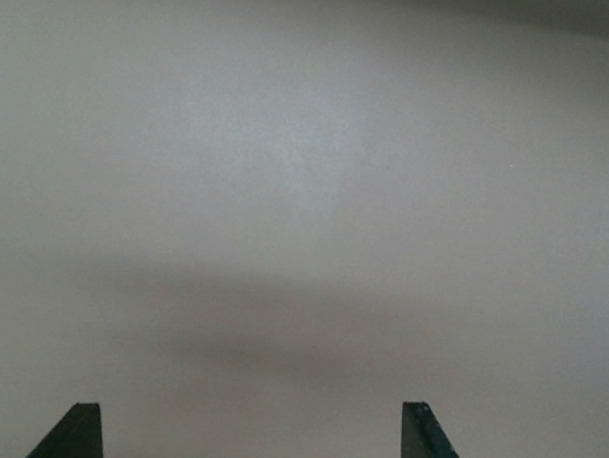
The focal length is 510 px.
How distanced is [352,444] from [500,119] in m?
0.402

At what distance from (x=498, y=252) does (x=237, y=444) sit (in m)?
0.365

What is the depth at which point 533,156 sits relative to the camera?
1.905 ft

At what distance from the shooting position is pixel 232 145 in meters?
0.560

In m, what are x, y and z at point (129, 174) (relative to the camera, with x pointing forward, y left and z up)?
(0.554, 0.193, 0.060)

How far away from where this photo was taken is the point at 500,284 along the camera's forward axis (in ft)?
1.922

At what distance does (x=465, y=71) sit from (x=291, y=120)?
0.662ft

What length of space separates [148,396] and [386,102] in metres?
0.423

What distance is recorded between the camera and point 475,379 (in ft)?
1.935

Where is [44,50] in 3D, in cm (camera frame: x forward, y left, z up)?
(54.2, 28.5, 19.5)

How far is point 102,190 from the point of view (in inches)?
21.80

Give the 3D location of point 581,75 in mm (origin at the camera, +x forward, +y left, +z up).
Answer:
(581, -312, 172)

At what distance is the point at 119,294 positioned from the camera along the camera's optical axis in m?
0.562

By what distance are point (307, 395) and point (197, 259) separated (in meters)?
0.197

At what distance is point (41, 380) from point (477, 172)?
21.33 inches

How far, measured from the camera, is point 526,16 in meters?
0.574

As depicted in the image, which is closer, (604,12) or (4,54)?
(4,54)

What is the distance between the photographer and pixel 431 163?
22.59 inches

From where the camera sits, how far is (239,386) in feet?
1.887

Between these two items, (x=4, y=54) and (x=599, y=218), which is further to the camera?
(x=599, y=218)
